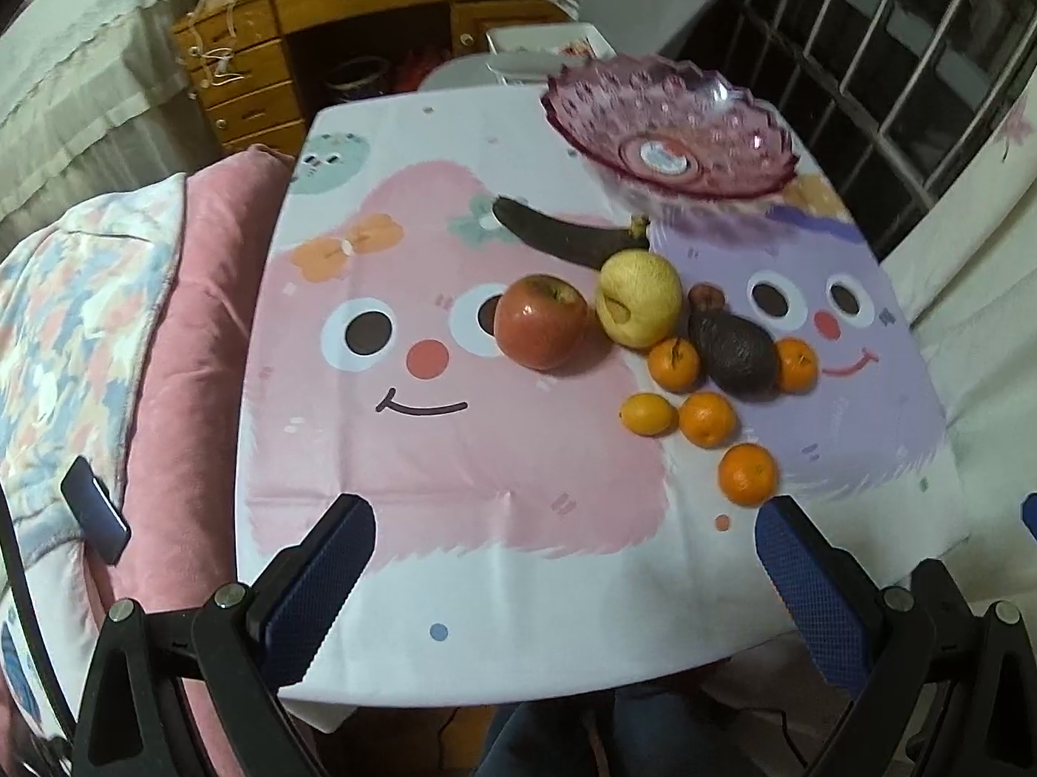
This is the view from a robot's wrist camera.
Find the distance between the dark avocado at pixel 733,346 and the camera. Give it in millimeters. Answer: Roughly 316mm.
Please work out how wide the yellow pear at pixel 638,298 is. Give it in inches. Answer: Approximately 2.5in.
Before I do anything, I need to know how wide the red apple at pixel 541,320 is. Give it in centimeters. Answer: roughly 6.8cm
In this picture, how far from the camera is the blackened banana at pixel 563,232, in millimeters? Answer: The camera is 371mm from the blackened banana at pixel 563,232.
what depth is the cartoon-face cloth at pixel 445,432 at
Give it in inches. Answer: Close to 12.7in.
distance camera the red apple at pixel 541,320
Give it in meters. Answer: 0.306m from the camera.
